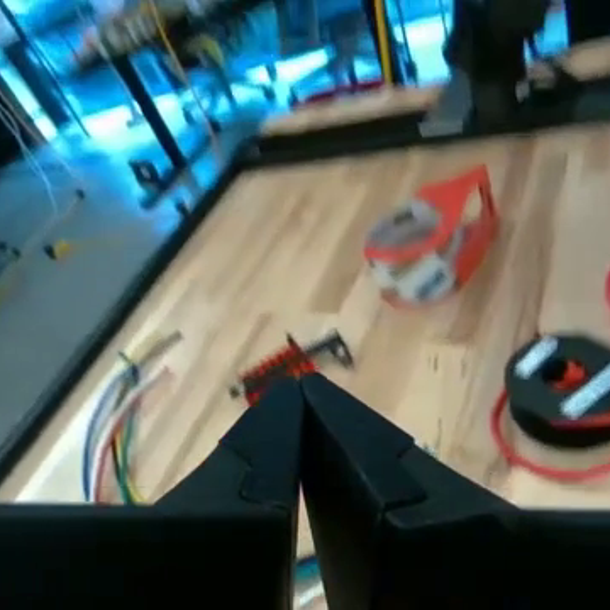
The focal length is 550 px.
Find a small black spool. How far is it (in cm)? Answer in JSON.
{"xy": [546, 404], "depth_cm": 32.5}
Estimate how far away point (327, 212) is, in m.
0.65
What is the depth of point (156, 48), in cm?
236.3
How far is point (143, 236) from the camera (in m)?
2.98
